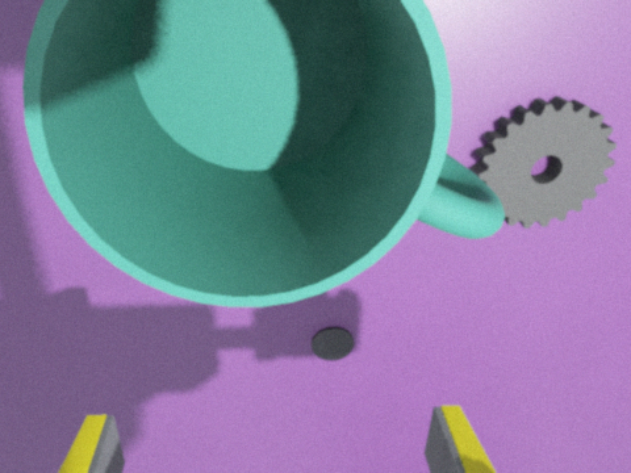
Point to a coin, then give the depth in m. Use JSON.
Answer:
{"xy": [333, 343], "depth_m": 0.228}

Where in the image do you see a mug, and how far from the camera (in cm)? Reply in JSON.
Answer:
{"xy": [247, 139], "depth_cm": 17.4}

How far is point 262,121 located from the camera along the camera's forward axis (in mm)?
171

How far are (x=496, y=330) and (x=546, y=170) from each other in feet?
0.258

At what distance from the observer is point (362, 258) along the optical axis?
0.113m

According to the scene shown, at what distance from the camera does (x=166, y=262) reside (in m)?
0.117

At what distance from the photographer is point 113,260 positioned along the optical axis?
0.108 meters

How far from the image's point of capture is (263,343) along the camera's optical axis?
0.227 m

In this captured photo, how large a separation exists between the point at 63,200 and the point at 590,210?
0.192m

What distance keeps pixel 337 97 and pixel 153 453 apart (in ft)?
0.676

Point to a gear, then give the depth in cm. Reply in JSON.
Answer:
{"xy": [567, 166], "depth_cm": 18.6}

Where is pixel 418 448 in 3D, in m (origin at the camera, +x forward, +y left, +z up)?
(0.274, -0.055, -0.114)

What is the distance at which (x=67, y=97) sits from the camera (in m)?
0.104

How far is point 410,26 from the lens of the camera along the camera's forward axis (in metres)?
0.095

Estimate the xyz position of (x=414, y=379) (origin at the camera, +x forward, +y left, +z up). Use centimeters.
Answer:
(24.7, -4.7, -6.9)

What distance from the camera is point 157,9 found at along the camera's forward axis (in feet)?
0.494

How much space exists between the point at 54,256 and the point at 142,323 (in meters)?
0.046
